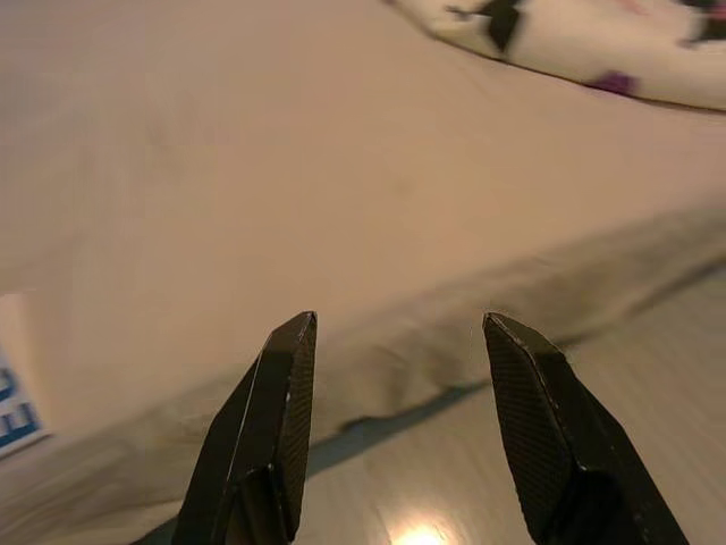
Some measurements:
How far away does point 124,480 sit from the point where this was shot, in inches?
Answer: Point 124,480 sits about 16.3 inches away.
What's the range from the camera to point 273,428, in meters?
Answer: Its depth is about 0.073 meters.
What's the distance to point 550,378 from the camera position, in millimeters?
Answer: 81 millimeters, roughly.
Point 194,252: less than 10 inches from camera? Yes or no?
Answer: no
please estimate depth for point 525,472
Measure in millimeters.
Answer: Depth: 85 millimeters.
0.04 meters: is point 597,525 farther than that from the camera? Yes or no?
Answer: yes
